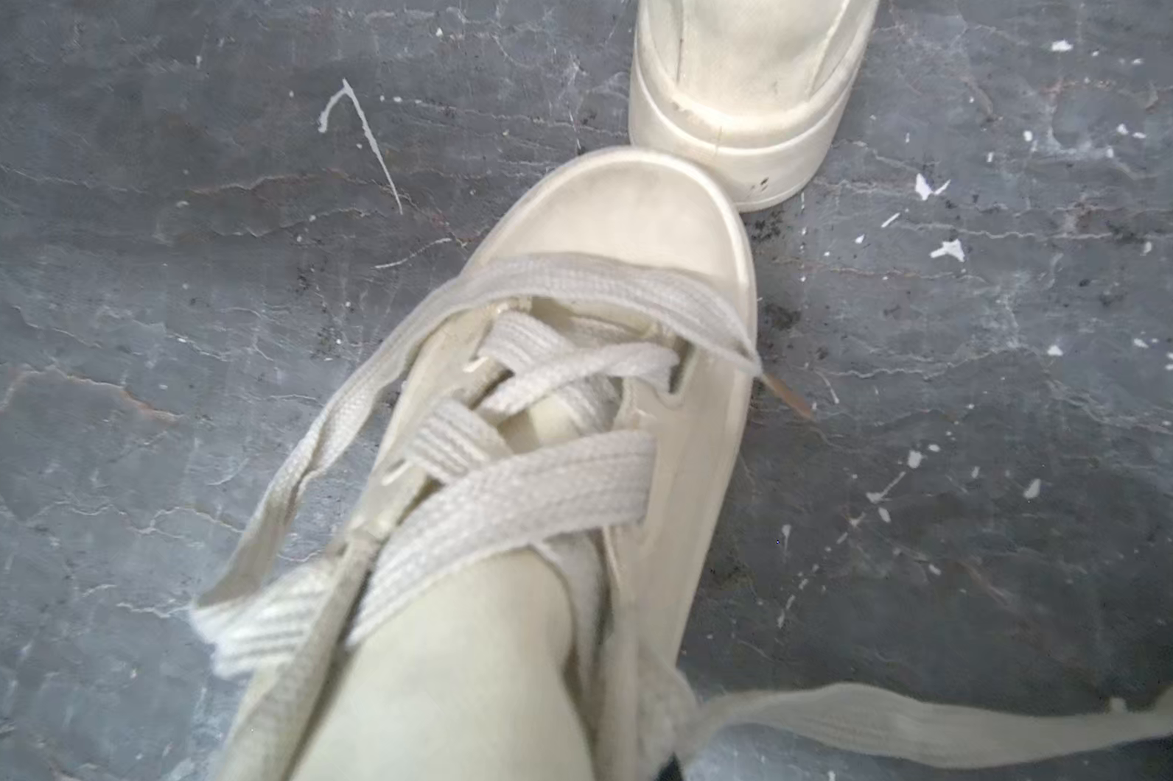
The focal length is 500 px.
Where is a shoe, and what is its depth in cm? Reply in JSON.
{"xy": [749, 32], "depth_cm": 12.6}
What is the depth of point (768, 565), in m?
0.165
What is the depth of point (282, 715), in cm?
6.4
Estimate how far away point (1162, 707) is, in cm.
14.8
